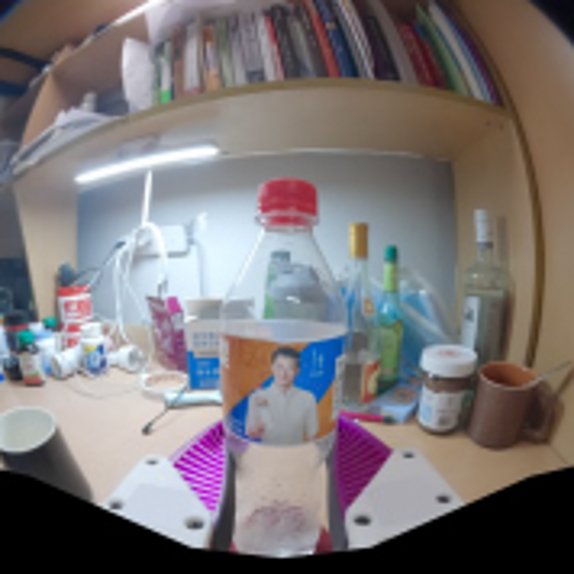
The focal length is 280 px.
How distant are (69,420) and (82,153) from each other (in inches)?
18.74

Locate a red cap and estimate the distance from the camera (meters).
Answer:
(291, 201), 0.104 meters

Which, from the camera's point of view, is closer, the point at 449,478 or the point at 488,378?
the point at 449,478

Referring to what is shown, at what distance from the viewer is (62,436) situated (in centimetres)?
16.6

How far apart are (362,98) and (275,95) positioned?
4.84 inches

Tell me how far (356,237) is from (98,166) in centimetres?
54.8

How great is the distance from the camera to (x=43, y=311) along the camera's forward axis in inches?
20.56

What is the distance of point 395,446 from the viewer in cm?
30.0

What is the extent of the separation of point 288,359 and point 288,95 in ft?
1.217

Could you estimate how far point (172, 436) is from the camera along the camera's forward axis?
12.68 inches

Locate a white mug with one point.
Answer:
(33, 443)

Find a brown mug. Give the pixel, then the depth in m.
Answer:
[511, 404], 0.232 m

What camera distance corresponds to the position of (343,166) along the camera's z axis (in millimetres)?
662

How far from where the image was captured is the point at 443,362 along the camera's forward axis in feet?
1.017

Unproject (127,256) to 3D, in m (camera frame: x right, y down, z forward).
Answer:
(-0.465, -0.095, 0.727)

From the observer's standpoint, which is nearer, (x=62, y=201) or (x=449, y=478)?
(x=449, y=478)

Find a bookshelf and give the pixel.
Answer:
(307, 104)

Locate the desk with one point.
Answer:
[114, 459]

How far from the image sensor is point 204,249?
72.9cm

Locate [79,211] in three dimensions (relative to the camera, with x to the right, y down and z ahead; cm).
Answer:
(-71.8, -27.5, 75.1)

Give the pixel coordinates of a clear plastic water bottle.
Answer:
[285,330]

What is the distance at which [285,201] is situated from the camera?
0.104 m
